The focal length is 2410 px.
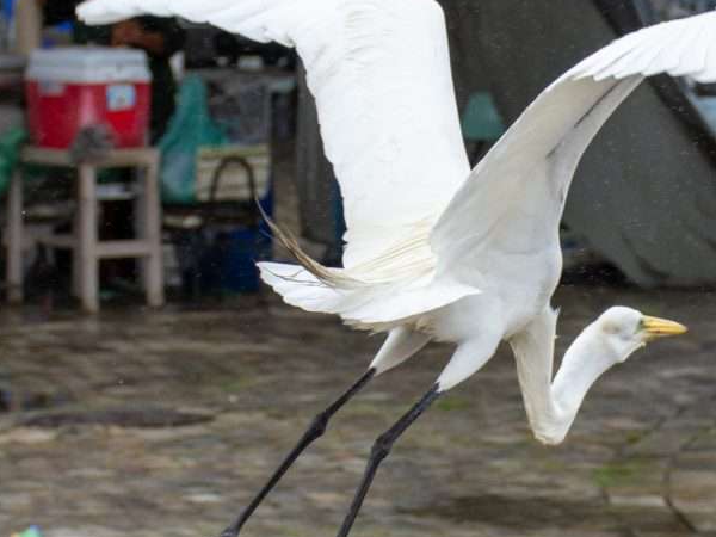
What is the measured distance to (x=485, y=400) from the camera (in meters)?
10.6

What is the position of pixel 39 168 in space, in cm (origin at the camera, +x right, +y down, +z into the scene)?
(-174, -54, 1328)

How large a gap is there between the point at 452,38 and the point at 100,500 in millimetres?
5433

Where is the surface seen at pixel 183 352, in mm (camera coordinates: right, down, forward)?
(-855, 412, 11851)

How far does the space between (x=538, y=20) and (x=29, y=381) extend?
150 inches

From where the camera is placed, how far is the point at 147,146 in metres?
13.5

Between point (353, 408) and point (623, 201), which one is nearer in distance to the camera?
point (353, 408)

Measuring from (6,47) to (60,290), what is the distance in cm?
161

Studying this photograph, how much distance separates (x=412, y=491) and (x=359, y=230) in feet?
11.0

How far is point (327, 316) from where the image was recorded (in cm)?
1303

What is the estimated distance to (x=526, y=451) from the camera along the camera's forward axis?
9.52 m

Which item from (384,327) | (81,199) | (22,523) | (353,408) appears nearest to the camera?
(384,327)

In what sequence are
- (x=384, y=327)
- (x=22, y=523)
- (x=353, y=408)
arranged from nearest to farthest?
(x=384, y=327) < (x=22, y=523) < (x=353, y=408)

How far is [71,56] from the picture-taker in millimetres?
12799

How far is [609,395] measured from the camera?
1071cm

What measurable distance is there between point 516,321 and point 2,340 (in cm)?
710

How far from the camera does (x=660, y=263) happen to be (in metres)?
13.3

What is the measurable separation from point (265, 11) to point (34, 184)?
7641mm

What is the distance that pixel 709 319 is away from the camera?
1271 centimetres

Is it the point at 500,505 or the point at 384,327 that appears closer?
the point at 384,327

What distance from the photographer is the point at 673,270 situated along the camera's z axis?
13372 mm

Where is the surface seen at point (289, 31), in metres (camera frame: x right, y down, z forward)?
(-0.17, -0.57, 5.86)

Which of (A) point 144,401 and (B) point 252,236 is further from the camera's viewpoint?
(B) point 252,236
